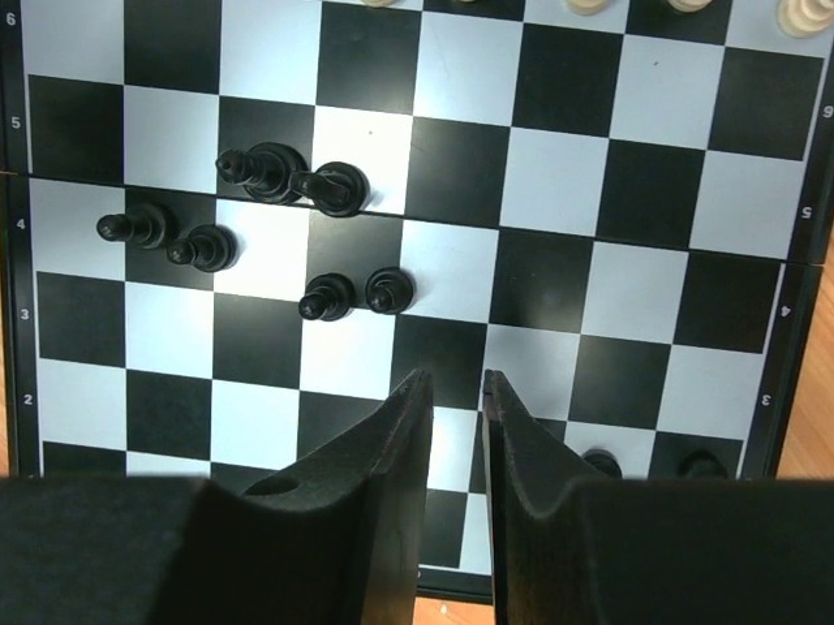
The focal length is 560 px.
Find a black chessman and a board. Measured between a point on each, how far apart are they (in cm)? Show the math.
Black chessman: pixel (329, 292), depth ≈ 18.0 cm
Board: pixel (601, 152), depth ≈ 17.9 cm
Difference in the image plane ≈ 9.8 cm
Depth difference = 18.0 - 17.9 = 0.1 cm
Distance = √(difference in the image plane² + depth difference²) = √(9.8² + 0.1²) = 9.8 cm
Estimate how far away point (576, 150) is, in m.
0.179
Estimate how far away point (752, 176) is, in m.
0.179
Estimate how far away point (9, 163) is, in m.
0.185
